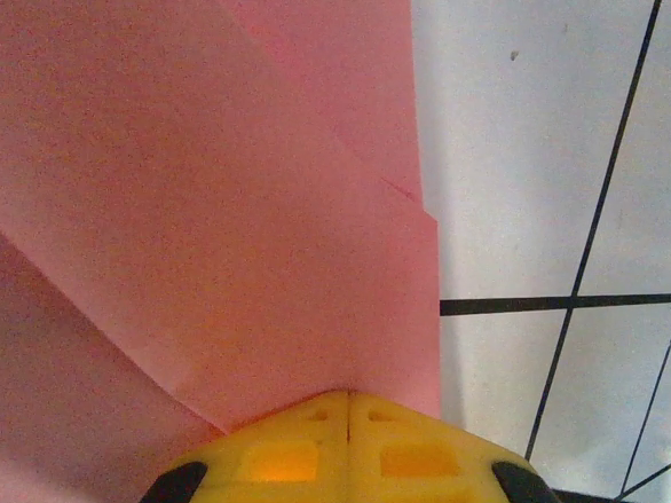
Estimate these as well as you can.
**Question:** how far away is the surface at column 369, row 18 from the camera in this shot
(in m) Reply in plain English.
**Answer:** In camera coordinates, the surface at column 369, row 18 has a depth of 0.074 m.

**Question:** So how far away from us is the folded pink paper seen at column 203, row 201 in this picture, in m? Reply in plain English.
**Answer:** The photo places the folded pink paper seen at column 203, row 201 at a depth of 0.065 m.

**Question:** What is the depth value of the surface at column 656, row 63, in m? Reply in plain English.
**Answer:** The distance from the camera to the surface at column 656, row 63 is 0.131 m.

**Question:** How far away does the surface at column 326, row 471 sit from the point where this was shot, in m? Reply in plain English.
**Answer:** In camera coordinates, the surface at column 326, row 471 has a depth of 0.062 m.

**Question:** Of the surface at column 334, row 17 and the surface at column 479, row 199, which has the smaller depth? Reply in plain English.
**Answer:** The surface at column 334, row 17 and the surface at column 479, row 199 differ in depth, and the closer of them is the surface at column 334, row 17.

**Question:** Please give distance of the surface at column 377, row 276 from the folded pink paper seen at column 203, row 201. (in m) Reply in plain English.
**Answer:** Going straight from the surface at column 377, row 276 to the folded pink paper seen at column 203, row 201 covers 0.037 m.

